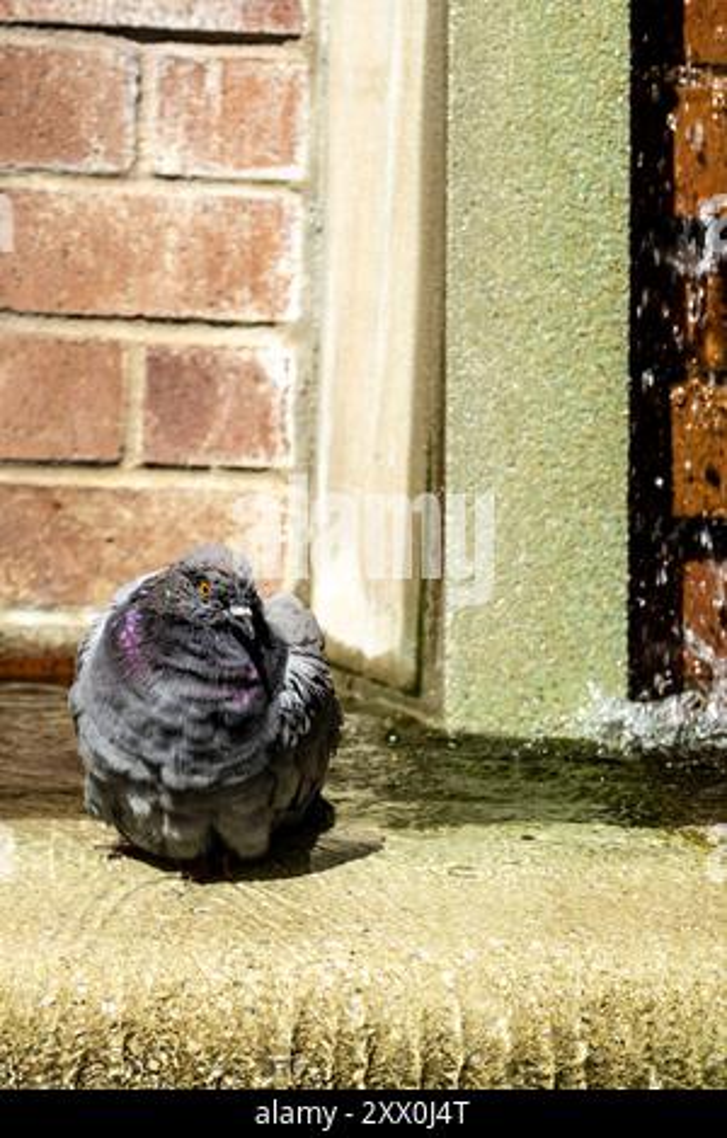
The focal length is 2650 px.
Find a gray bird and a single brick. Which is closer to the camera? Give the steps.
Gray bird: pixel (202, 710), depth ~ 137.1 cm
Single brick: pixel (226, 115), depth ~ 197.4 cm
Compare the depths: 137.1 < 197.4
Answer: gray bird
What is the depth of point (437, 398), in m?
1.77
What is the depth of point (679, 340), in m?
1.81
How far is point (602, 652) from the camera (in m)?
1.74
